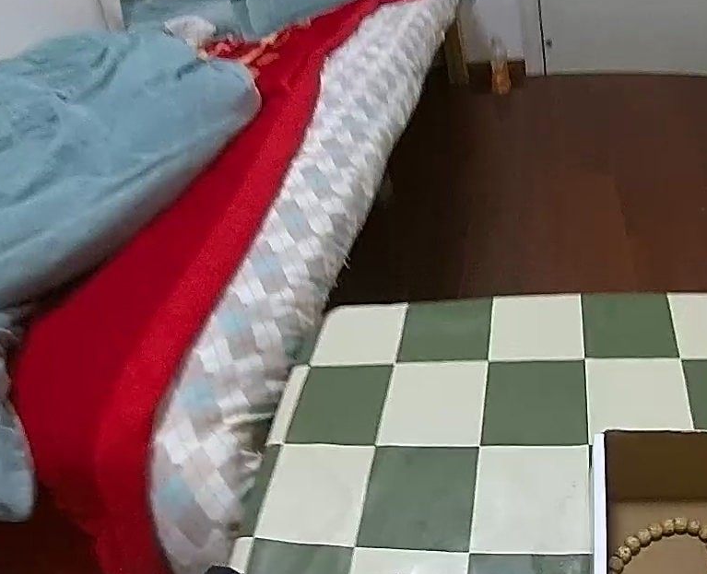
**Is the bed seen at <127, 297> nearer than 300 millimetres to the camera or not?**
No

**Ranking the point at <607, 380> and the point at <114, 35> by distance from the camera, which comes out farther?**
The point at <114, 35>

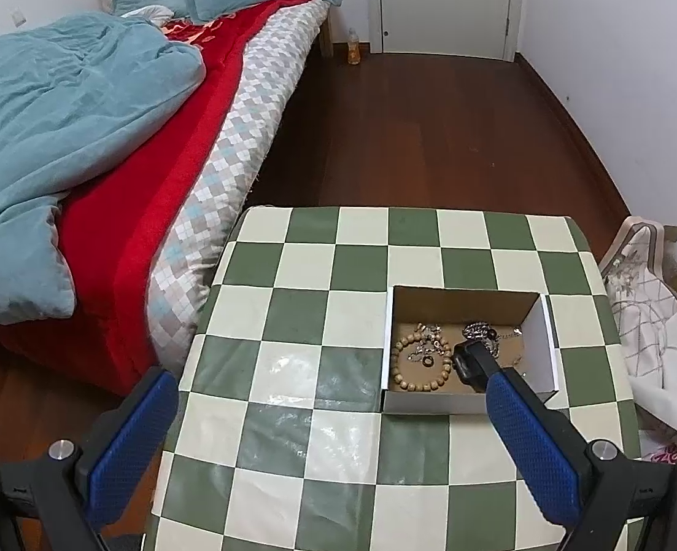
**Is the rumpled teal duvet seen at <44, 149> nearer than 900 millimetres to the camera or not?**
Yes

**Ranking the point at <110, 294> and the red blanket seen at <180, 163> by distance from the camera, which comes out farther?**
The red blanket seen at <180, 163>

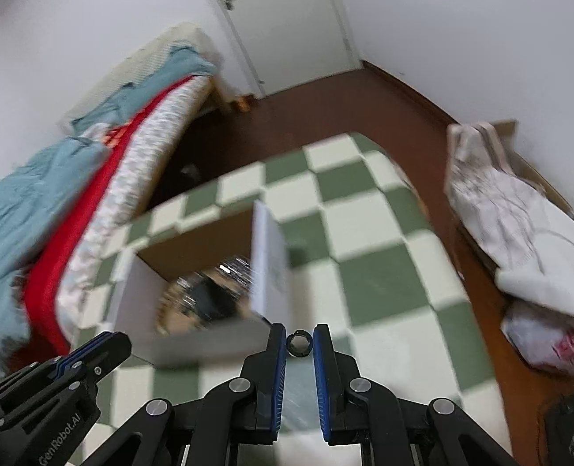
**Is the point at <177, 101> nearer than 600 millimetres to the camera or not?**
No

**Ranking the point at <159, 53> and the point at <433, 130> by distance from the camera, which comes out farther?**
The point at <159, 53>

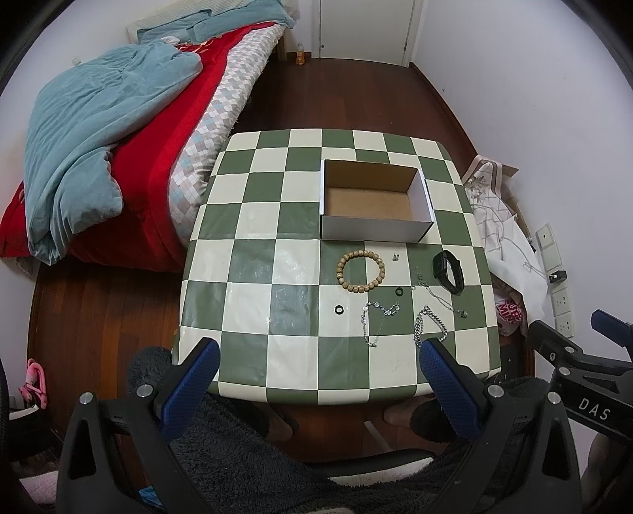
**Is the checkered table seen at <253, 222> nearer than 200 millimetres to the camera or not?**
No

**Ranking the point at <313, 267> and the point at <194, 454> by distance from the camera, which comes out farther?**
The point at <313, 267>

